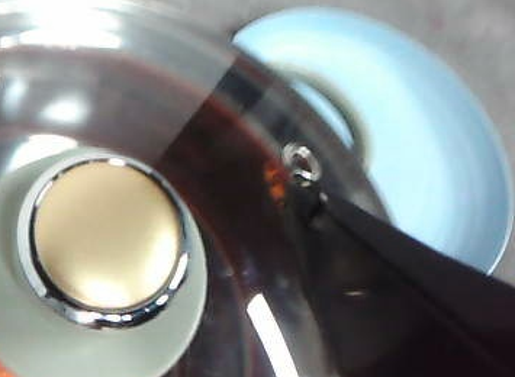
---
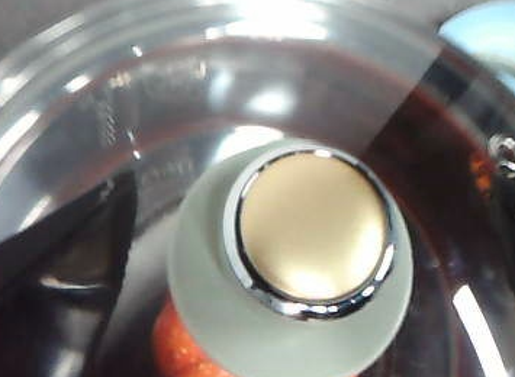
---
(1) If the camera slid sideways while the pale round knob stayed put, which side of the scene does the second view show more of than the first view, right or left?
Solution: left
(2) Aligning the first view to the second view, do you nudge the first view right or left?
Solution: right
